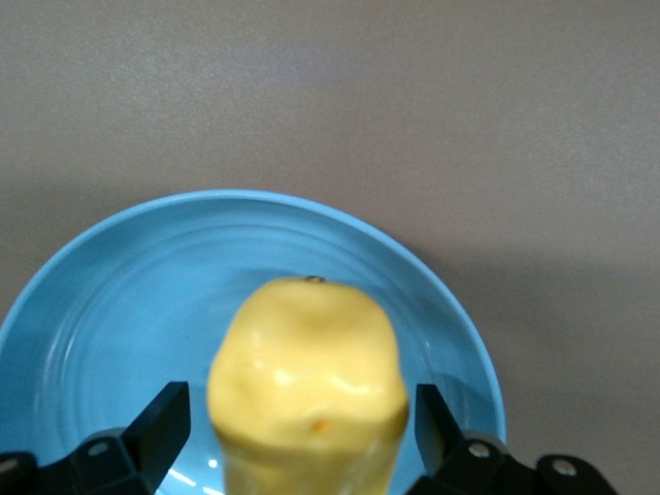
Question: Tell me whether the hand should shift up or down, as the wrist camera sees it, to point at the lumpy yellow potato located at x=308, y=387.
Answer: Shift up, then it points at the lumpy yellow potato located at x=308, y=387.

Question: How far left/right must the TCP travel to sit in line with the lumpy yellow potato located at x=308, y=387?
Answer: Just about 3 millimeters to the right.

